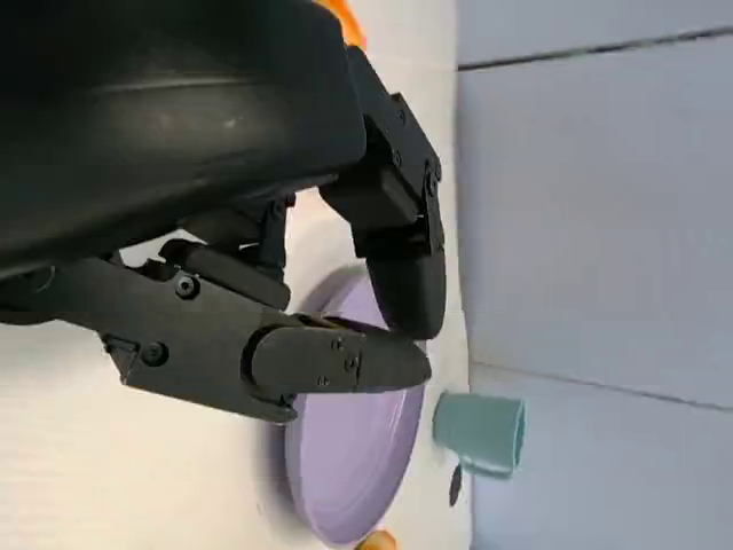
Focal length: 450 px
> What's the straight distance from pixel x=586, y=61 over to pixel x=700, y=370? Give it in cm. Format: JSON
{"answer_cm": 37.3}
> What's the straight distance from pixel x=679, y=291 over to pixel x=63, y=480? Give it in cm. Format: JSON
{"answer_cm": 57.0}
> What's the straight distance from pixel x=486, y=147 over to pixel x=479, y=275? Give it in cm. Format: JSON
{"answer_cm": 17.1}
